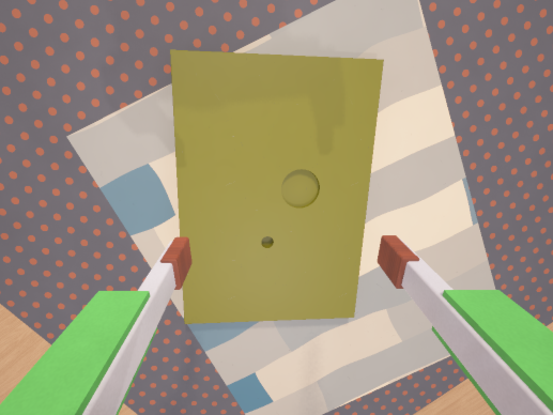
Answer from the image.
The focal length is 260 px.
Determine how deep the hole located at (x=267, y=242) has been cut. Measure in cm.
0.6

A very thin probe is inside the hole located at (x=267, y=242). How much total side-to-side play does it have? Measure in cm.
1.0

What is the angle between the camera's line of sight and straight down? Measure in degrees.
16

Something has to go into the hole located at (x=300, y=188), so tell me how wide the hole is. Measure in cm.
3.1

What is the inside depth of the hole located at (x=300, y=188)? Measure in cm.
0.4

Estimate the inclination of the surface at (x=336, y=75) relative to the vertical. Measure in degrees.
90

